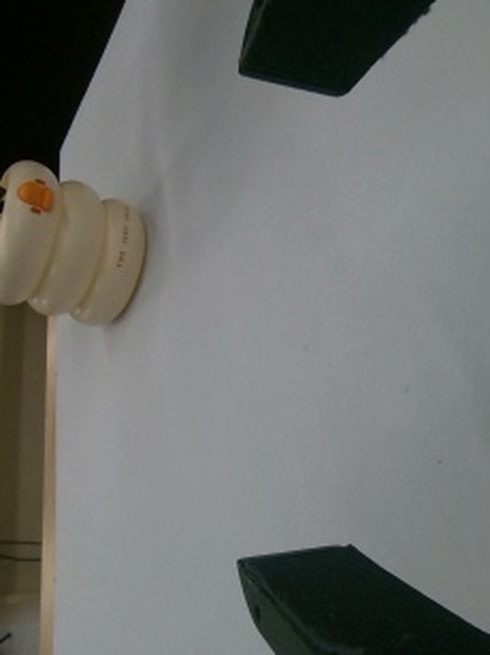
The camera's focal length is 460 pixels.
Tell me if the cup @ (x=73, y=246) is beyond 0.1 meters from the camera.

yes

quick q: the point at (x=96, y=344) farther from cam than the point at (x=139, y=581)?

yes

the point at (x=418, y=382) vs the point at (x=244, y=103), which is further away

the point at (x=244, y=103)

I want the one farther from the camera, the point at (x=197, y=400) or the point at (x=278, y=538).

the point at (x=197, y=400)

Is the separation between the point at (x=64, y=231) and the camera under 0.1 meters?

no

